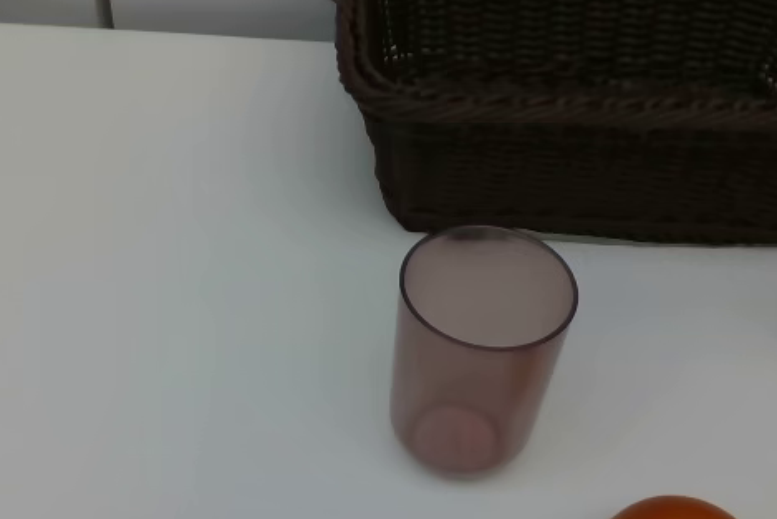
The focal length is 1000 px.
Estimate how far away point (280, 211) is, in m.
0.572
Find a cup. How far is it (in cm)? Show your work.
Pixel: (486, 310)
Opposite edges: (475, 475), (493, 227)
Span in the image = sqrt((493 - 475)^2 + (475 - 227)^2) = 249 px
Actual span ≈ 10.9 cm
Depth = focal length * actual span / span in the image = 1000 * 10.9 / 249 = 43.8 cm
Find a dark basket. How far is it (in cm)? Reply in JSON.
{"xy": [656, 103], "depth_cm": 47.0}
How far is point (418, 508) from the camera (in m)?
0.448
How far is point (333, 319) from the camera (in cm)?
51.9
